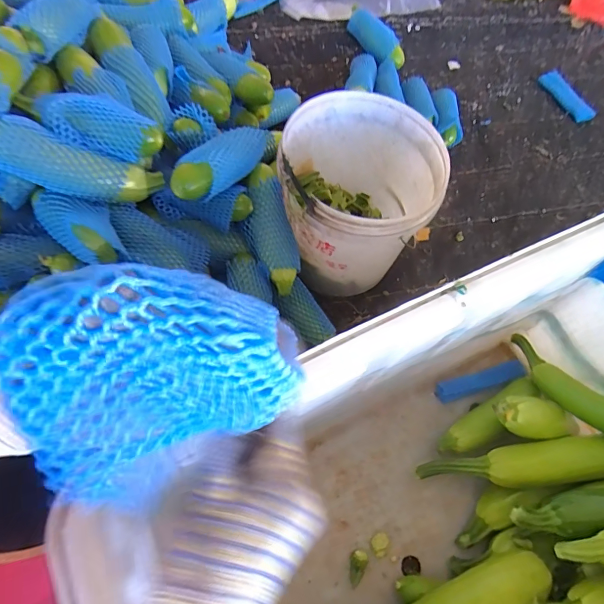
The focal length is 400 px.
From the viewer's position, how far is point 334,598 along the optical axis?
0.559 m

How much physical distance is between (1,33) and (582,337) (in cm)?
93.5

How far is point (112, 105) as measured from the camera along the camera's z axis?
0.518m

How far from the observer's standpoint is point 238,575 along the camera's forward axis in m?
0.193

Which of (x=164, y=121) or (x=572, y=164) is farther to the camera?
(x=572, y=164)

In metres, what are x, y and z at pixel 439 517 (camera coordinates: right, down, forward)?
(0.208, 0.327, 0.601)

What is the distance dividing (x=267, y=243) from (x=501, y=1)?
1.251 m

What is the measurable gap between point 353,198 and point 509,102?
0.596 metres

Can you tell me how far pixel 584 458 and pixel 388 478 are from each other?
276 mm

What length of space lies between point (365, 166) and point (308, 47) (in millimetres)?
524

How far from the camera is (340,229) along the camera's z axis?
1.786ft

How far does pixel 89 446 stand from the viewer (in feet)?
0.557

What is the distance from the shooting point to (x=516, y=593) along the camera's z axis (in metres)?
0.490

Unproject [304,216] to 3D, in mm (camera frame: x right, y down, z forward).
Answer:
(4, -122, 561)

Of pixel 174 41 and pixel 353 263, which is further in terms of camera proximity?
pixel 174 41

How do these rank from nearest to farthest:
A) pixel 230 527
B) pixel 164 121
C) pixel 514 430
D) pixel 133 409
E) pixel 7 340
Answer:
pixel 7 340
pixel 133 409
pixel 230 527
pixel 514 430
pixel 164 121

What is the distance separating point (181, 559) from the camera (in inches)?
7.52

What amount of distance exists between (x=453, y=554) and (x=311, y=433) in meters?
0.265

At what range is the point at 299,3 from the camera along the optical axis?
3.669ft

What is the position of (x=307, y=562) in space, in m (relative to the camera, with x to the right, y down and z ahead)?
(0.008, 0.381, 0.581)

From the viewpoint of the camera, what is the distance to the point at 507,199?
0.900m

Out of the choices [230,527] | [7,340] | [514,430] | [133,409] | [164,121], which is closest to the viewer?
[7,340]
